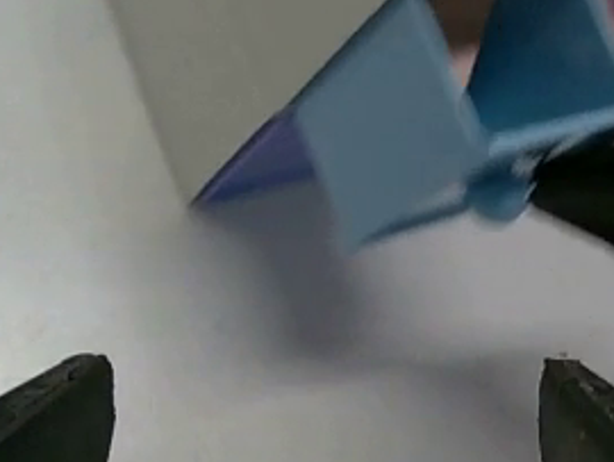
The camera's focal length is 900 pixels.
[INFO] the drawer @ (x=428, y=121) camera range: 239 mm
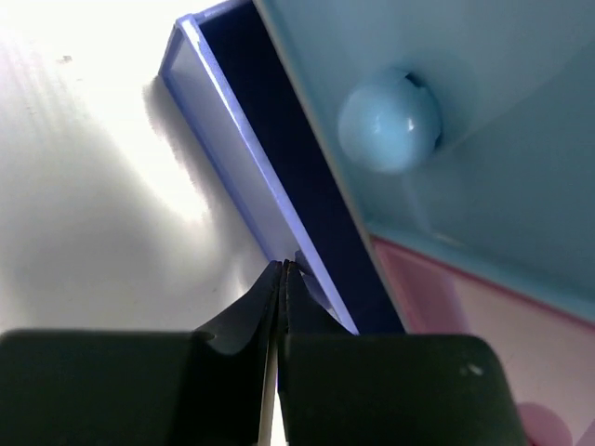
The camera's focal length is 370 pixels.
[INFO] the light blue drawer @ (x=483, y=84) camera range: 55 mm
